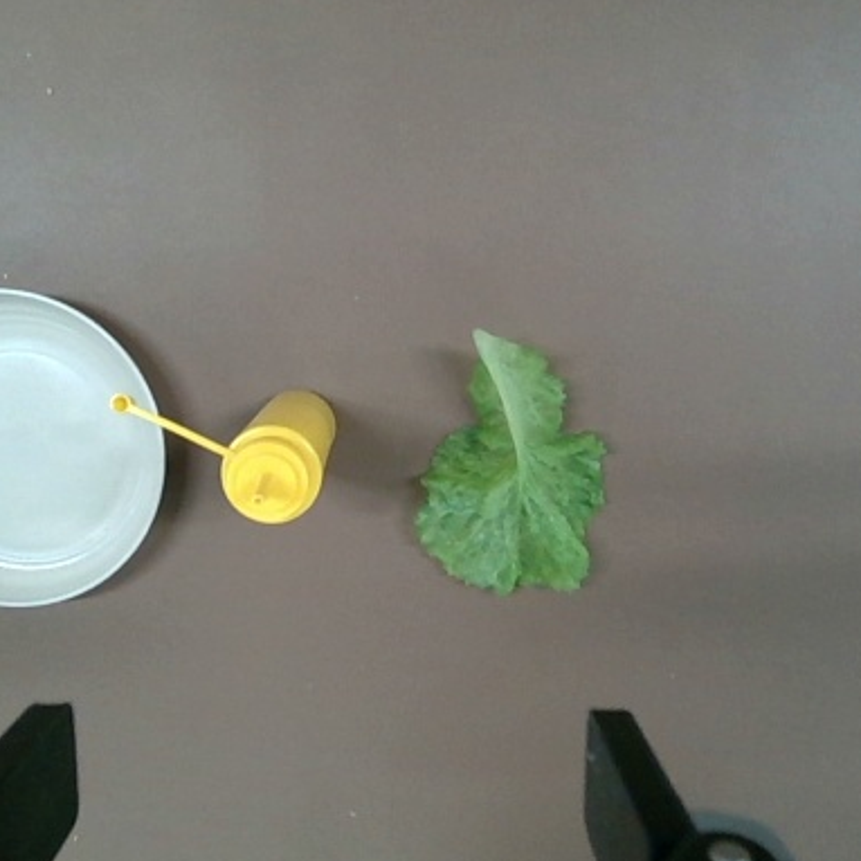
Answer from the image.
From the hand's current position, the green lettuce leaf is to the right.
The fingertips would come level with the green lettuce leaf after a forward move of 0.36 m.
